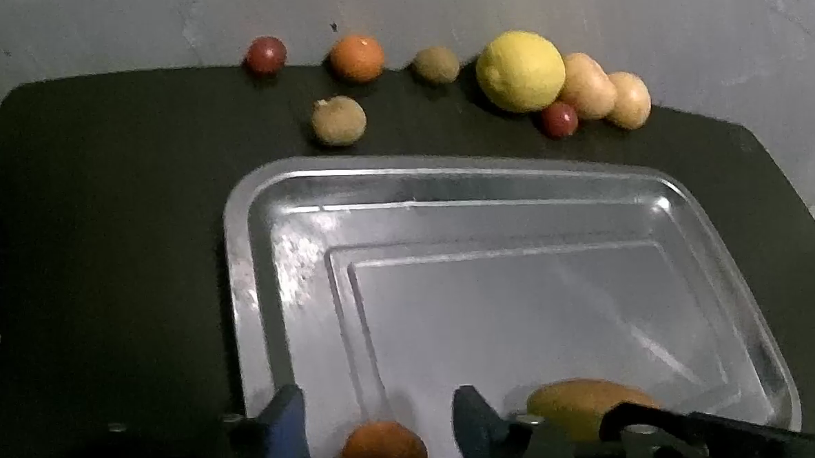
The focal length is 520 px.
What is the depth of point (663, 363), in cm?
23.9
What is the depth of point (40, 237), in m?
0.195
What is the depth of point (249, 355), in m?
0.174
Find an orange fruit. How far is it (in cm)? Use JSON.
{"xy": [355, 56], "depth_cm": 28.6}
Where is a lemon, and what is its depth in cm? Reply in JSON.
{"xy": [519, 68], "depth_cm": 28.7}
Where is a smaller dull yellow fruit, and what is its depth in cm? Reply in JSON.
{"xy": [631, 109], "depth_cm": 33.6}
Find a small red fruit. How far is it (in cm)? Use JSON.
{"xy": [267, 52], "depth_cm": 27.5}
